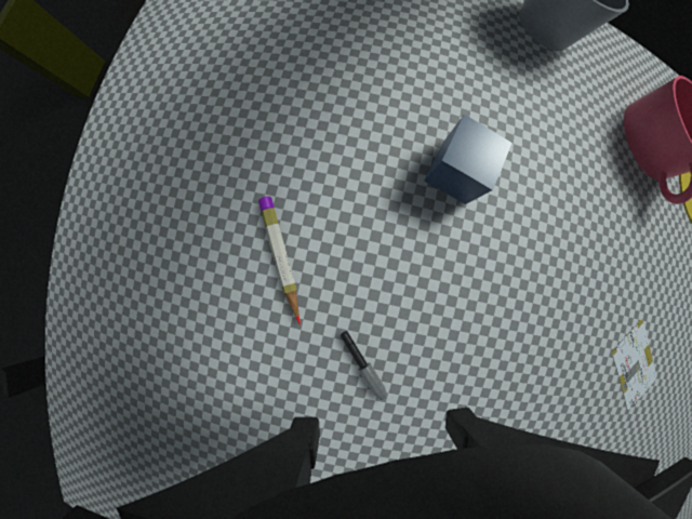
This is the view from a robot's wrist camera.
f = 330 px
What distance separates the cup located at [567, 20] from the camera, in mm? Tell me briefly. Relative to the camera, the cup located at [567, 20] sits at a depth of 188 millimetres.
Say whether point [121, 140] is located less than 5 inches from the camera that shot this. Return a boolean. false
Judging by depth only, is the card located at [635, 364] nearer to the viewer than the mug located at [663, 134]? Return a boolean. false
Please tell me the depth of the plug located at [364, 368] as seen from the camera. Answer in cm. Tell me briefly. The plug located at [364, 368] appears at a camera distance of 22.8 centimetres.
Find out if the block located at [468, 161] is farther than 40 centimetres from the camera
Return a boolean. false
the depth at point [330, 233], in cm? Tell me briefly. From the viewpoint of this photo, point [330, 233] is 24.0 centimetres away.
